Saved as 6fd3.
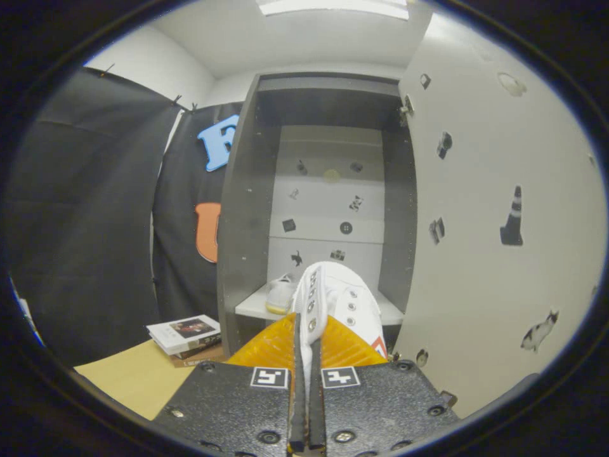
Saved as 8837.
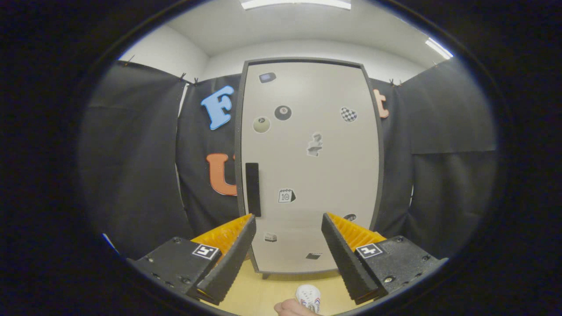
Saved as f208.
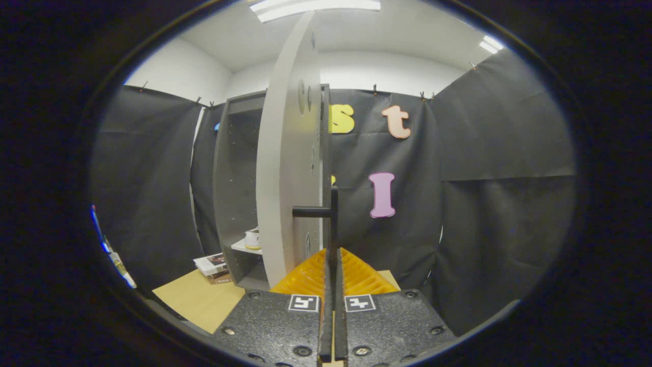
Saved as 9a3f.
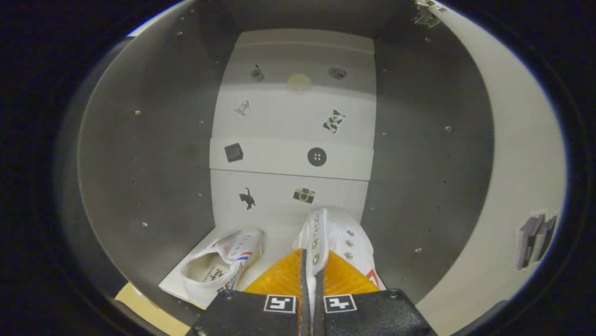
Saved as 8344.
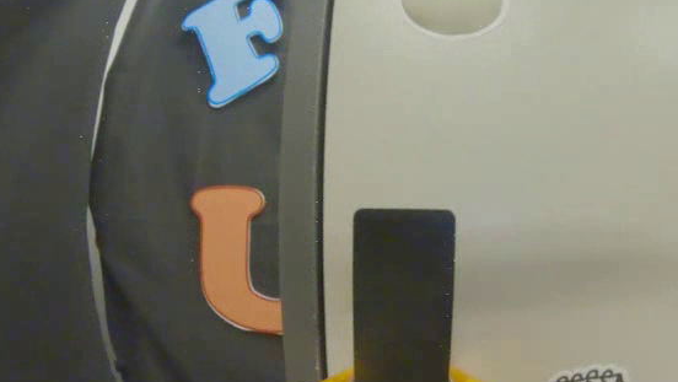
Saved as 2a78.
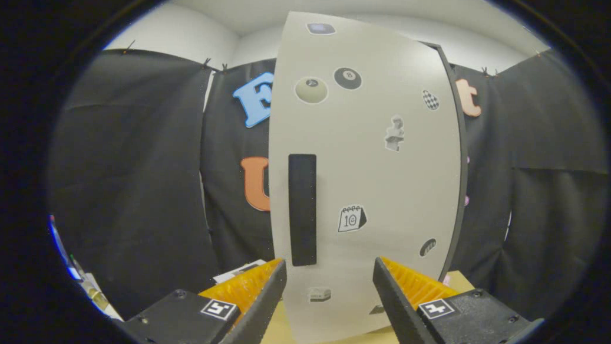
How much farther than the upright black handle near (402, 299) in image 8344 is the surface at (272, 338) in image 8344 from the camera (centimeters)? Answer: 69.7 cm
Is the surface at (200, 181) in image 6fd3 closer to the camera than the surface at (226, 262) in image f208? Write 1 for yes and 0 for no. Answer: 0
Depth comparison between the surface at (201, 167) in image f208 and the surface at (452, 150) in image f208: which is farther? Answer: the surface at (201, 167) in image f208
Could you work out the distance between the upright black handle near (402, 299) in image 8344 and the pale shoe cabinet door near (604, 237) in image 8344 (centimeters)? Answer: 8.4 cm
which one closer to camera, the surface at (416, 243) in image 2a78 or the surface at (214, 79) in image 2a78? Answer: the surface at (416, 243) in image 2a78
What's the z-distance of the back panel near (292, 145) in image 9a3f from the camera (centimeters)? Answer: 35.6 cm
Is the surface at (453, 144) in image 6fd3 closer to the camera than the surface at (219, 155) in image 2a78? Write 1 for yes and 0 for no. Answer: 1
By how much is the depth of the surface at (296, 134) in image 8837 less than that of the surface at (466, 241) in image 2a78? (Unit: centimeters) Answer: 37.4 cm
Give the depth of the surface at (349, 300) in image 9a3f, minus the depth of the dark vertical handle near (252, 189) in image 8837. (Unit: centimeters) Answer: -28.7 cm
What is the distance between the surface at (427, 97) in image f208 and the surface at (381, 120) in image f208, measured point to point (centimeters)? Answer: 56.6 cm
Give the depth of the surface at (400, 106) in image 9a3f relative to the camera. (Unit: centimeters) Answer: 21.8 cm
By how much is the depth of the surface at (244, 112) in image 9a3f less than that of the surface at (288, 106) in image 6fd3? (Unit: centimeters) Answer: 14.0 cm
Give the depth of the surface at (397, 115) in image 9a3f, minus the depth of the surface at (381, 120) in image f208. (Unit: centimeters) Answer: -74.3 cm
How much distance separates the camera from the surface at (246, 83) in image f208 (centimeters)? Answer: 118.9 cm
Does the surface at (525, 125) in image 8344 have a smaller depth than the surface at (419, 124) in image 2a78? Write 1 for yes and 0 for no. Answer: 1
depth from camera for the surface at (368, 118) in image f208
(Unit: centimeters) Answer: 98.5 cm
